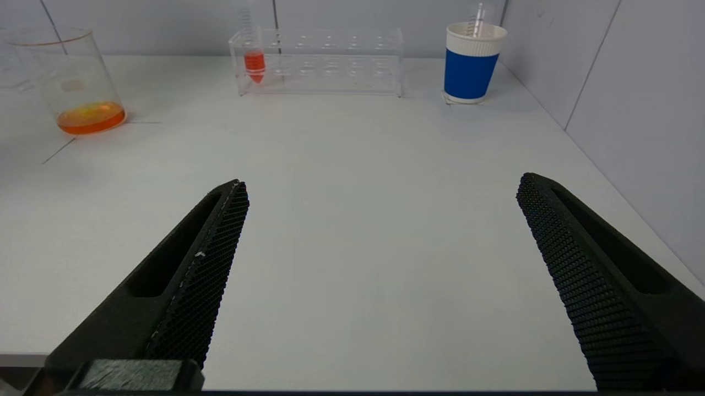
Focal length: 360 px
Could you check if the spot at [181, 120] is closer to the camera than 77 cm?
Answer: yes
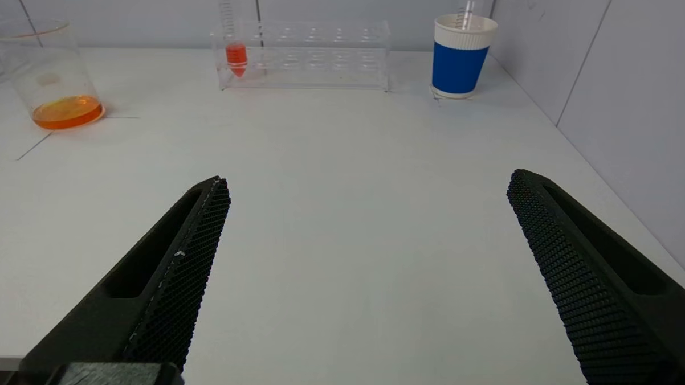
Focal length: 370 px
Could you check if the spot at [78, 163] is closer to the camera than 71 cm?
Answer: yes
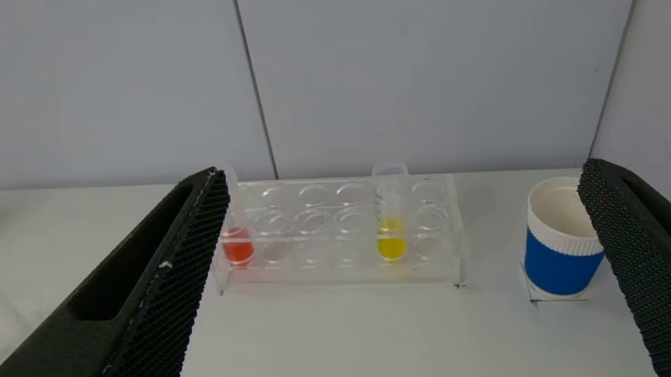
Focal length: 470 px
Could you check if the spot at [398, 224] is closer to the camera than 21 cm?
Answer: no
